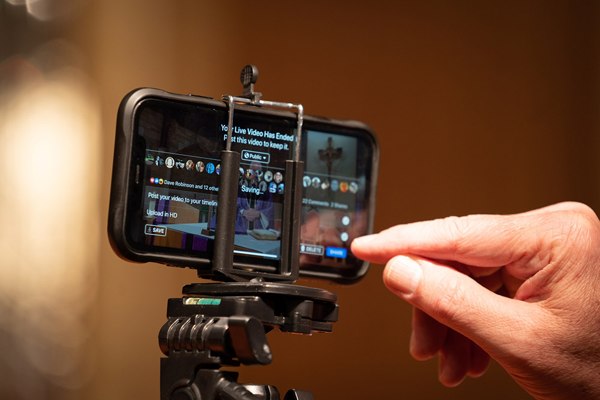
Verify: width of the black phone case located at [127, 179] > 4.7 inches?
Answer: no
